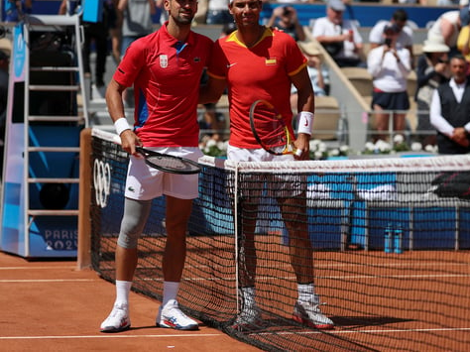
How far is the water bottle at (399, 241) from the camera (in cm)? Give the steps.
Edge pixels: (399, 226), (399, 253)
Real span: about 29.5 cm
Span in pixels = 253 - 226 = 27 px
Focal length: about 1180 px
Distance from the camera = focal length * real span / span in pixels = 1180 * 29.5 / 27 = 1289.3 cm
